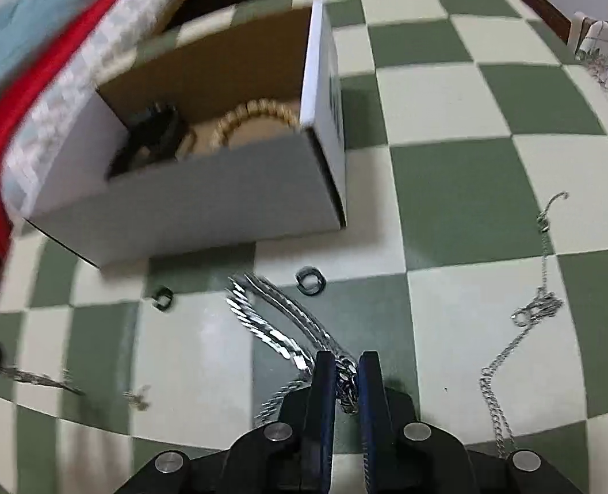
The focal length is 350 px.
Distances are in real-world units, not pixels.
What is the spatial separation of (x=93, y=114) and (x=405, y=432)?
0.277 metres

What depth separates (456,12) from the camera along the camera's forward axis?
0.258m

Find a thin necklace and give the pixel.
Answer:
[527, 316]

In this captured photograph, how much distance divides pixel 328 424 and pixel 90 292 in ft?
0.687

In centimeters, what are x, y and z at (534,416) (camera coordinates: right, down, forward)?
(9.5, 7.0, 11.3)

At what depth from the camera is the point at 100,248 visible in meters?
0.197

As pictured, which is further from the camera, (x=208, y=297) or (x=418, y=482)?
(x=208, y=297)

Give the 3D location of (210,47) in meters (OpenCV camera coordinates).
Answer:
(-0.065, -0.132, 0.203)

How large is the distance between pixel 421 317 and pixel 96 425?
0.647ft

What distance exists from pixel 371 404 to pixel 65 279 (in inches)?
10.01

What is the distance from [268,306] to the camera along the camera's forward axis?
0.565 feet

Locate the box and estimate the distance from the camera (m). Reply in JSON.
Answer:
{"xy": [209, 219], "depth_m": 0.171}

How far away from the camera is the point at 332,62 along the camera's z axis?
18.3cm

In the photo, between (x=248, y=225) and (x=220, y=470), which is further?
(x=248, y=225)

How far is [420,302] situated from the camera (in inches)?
5.97

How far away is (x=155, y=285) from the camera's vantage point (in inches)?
7.87

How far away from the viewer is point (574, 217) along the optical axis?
0.146 m

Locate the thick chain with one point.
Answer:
(279, 316)

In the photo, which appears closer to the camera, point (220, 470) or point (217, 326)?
point (220, 470)

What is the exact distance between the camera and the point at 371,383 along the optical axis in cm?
9.2
